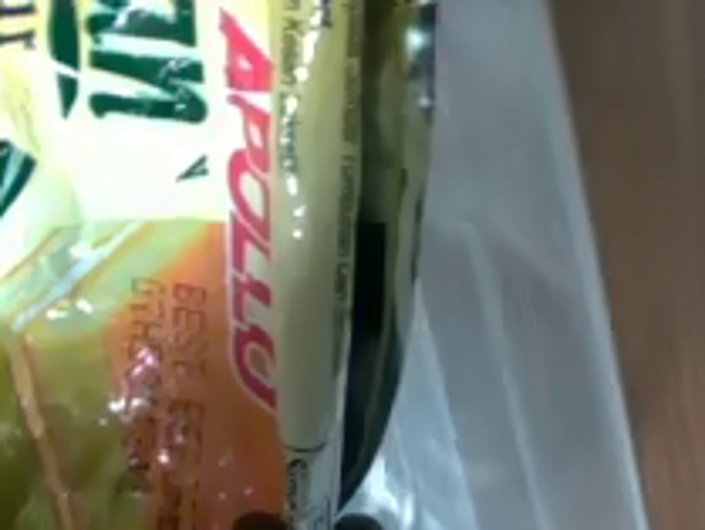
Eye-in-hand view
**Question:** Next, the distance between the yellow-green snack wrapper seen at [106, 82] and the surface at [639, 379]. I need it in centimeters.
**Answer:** 26.5 centimeters

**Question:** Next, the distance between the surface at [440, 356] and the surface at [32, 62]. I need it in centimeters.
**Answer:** 21.2 centimeters

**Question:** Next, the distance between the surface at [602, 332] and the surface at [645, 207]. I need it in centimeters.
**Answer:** 3.9 centimeters

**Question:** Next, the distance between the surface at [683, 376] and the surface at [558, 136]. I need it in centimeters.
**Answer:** 9.2 centimeters

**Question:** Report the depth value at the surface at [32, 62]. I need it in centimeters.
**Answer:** 11.1 centimeters

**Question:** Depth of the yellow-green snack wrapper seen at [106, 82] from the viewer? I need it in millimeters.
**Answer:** 110 millimeters

